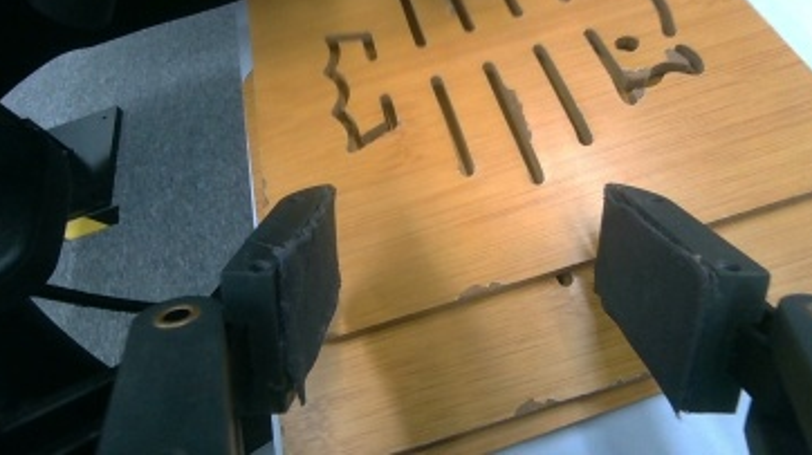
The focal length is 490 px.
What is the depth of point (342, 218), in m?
0.118
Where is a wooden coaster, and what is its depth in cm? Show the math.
Location: (467, 95)
Endpoints: (257, 166), (755, 13)
Size in pixels = √((755 - 257)² + (166 - 13)²) = 521 px
True size ≈ 14.6 cm
Depth = focal length × true size / size in pixels = 490 × 14.6 / 521 = 13.7 cm
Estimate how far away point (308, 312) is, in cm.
7.5
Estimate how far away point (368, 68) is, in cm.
15.0
